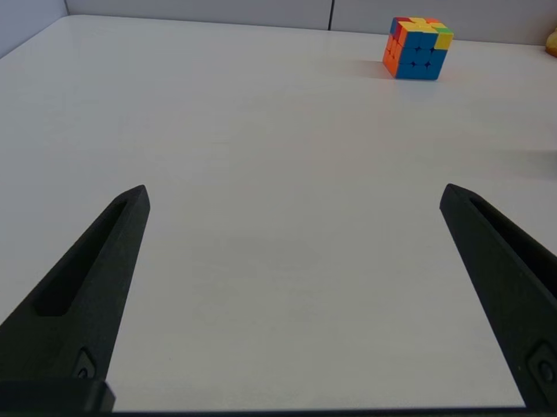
Q1. What's the distance to the spot at (535, 58) from the camera position?
A1. 22.0in

Q2. Q: distance between the spot at (454, 314) and the spot at (293, 273)?
A2. 3.7in

Q3. Not the pixel distance, the real one: how far is the spot at (240, 142) from the spot at (191, 61)?
A3. 7.8in

Q4. Does the spot at (240, 142) or the spot at (191, 61) sit farther from the camera?
A4. the spot at (191, 61)

Q5. For this image, determine the depth of the spot at (454, 314).
A5. 8.3in

